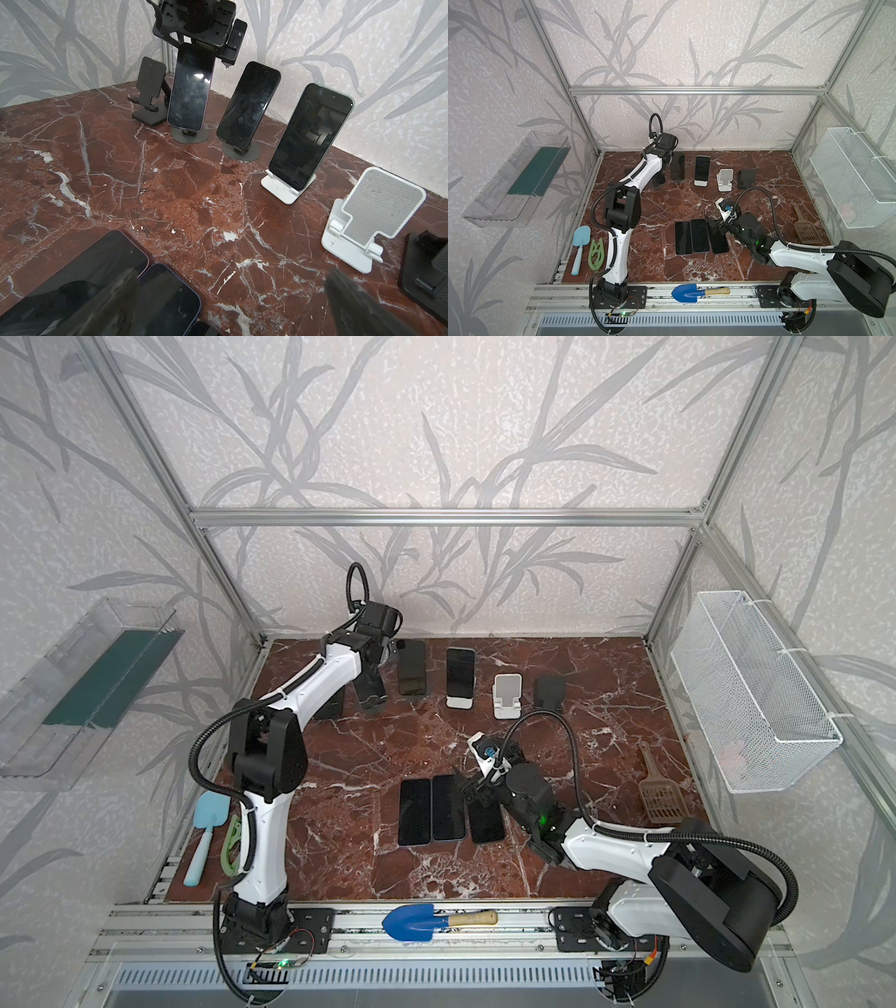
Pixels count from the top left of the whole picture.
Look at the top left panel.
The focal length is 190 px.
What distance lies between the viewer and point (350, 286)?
7.5cm

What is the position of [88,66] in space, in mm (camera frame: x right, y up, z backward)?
(-406, 283, -584)

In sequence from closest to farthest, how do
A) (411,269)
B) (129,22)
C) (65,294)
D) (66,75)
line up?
1. (65,294)
2. (411,269)
3. (66,75)
4. (129,22)

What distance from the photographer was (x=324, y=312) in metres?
0.210

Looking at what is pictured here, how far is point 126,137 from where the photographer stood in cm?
40.1

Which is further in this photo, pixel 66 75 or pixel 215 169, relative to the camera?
pixel 66 75

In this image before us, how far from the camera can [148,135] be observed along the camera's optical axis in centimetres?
41.7

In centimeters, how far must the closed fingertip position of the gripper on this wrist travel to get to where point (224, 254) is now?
16.1

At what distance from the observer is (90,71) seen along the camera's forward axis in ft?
1.950

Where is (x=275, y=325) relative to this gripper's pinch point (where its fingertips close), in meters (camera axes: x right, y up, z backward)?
(0.051, -0.105, -0.103)

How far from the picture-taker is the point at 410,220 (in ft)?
1.066

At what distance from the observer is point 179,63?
0.364 meters

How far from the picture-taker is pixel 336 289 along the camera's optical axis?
0.084 metres

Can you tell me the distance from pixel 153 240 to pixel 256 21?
0.554m

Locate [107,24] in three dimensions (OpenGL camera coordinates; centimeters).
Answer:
(-34.2, 39.5, -57.3)

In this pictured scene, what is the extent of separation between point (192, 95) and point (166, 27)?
0.361ft

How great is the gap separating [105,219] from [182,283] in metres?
0.140

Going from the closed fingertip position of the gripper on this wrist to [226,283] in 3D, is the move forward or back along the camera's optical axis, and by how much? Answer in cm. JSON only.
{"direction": "forward", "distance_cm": 12.8}

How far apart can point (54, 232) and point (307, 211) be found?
360 millimetres

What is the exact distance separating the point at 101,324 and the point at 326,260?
0.271m

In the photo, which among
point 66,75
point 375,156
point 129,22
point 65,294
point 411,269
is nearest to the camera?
point 65,294

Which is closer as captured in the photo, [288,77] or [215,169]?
[215,169]

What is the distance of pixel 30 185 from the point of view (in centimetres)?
29.2

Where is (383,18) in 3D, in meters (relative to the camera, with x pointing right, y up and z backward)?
(0.314, 0.275, -0.361)

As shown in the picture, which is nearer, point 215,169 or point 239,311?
point 239,311

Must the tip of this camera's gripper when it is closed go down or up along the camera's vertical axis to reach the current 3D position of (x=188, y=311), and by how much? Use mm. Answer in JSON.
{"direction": "down", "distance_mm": 85}
